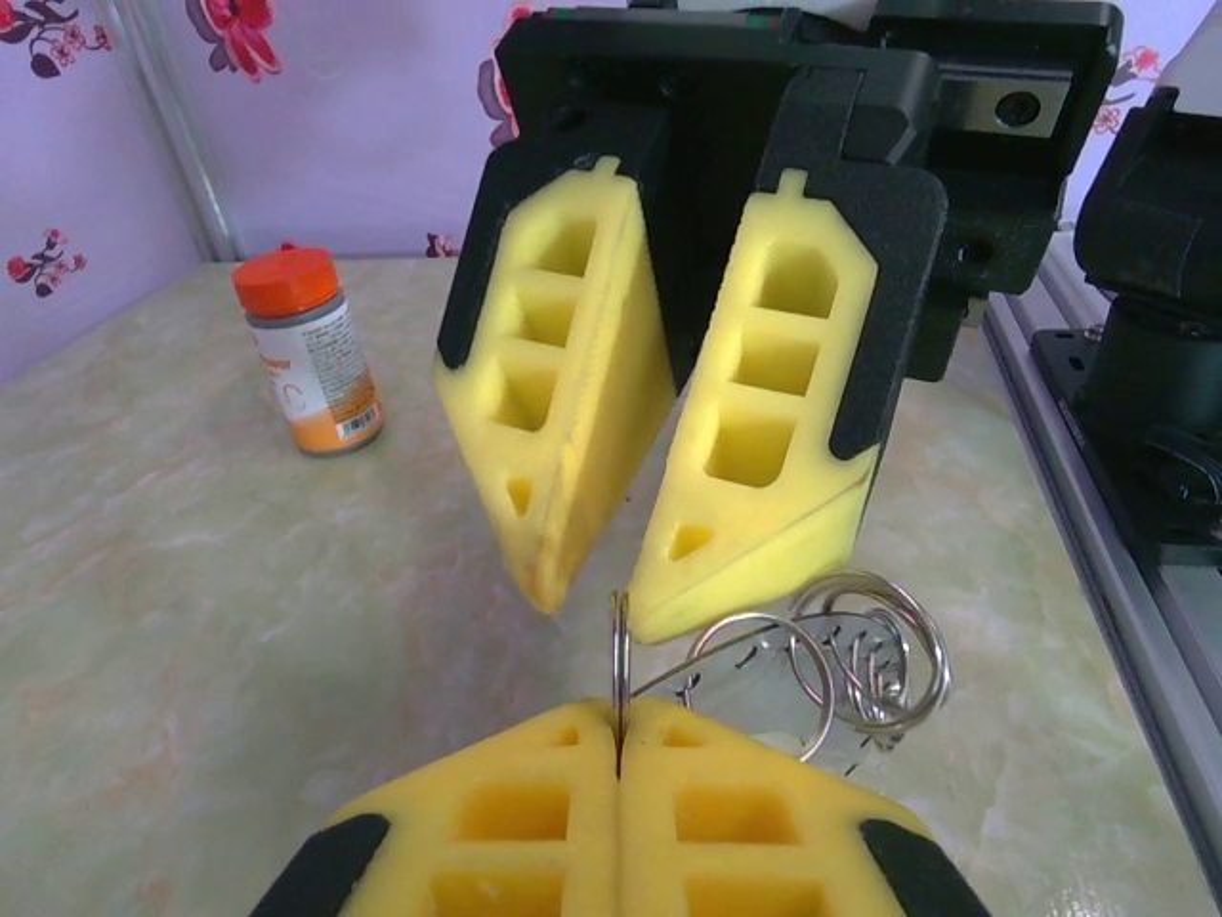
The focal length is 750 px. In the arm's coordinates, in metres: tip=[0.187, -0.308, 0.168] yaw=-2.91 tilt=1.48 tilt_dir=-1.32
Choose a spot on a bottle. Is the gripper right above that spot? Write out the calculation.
Bottle: pixel (291, 295)
Spot straight below the gripper: below the picture
Error right in the picture ~ -0.179 m
Error up in the picture ~ 0.299 m
Picture right, in the arm's axes = (cos(yaw), sin(yaw)) = (cos(-2.91), sin(-2.91)) = (-0.973, -0.230)
Picture up, in the arm's axes = (-sin(yaw), cos(yaw)) = (0.230, -0.973)
Move = error right * picture right + error up * picture up = -0.179 * (-0.973, -0.230) + 0.299 * (0.230, -0.973) = (0.243, -0.250) m
New position = tip + move = (0.187, -0.308) + (0.243, -0.250) = (0.430, -0.558) m
Length of the move = sqrt(0.243**2 + (-0.250)**2) = 0.349 m
Lined up (within 0.02 m)? 0.349 >= 0.02, so no
